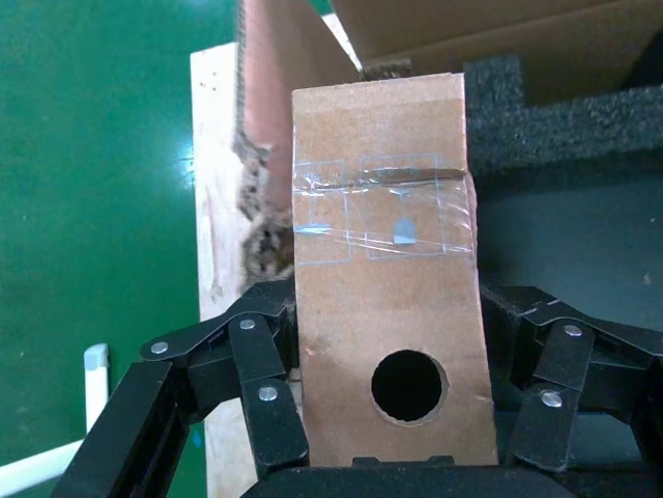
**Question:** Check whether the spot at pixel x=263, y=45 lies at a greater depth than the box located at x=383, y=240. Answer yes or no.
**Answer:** yes

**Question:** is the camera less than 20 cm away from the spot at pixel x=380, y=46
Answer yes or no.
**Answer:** no

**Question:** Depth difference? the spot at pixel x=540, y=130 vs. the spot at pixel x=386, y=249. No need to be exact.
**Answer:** about 15 cm

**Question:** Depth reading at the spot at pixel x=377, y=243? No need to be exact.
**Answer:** about 14 cm

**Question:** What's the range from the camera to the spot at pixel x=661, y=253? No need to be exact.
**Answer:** about 34 cm

